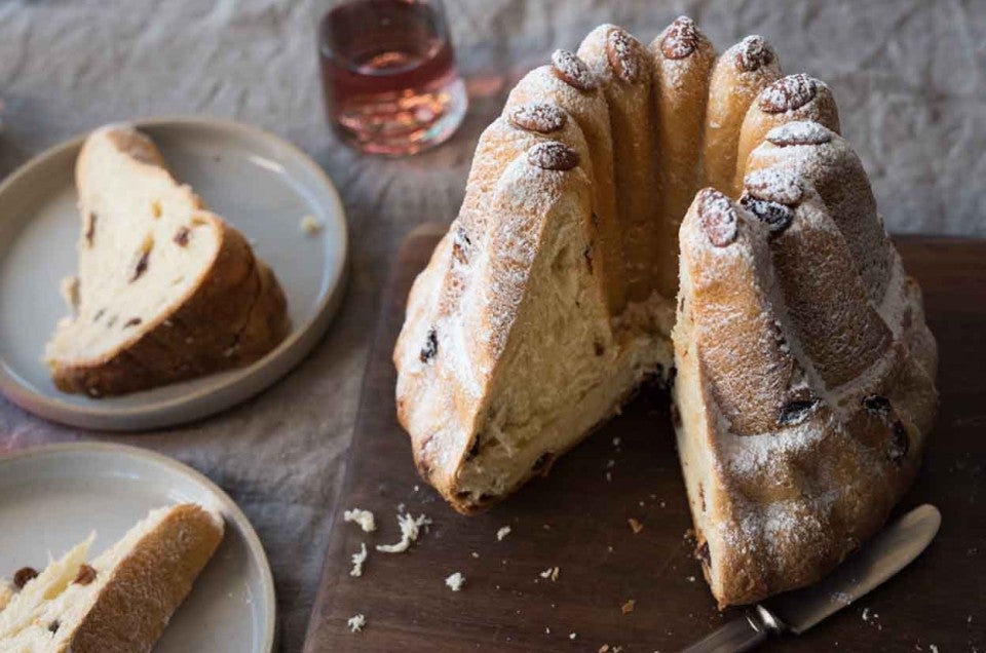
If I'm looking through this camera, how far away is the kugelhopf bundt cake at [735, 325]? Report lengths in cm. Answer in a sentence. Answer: The depth is 56.4 cm.
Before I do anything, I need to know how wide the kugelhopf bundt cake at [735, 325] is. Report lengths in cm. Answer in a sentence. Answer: It measures about 19.2 cm.
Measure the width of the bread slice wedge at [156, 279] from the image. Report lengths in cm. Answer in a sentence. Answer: It's about 8.8 cm across.
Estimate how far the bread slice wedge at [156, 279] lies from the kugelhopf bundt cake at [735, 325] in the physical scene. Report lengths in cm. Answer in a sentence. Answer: The distance is about 27.9 cm.
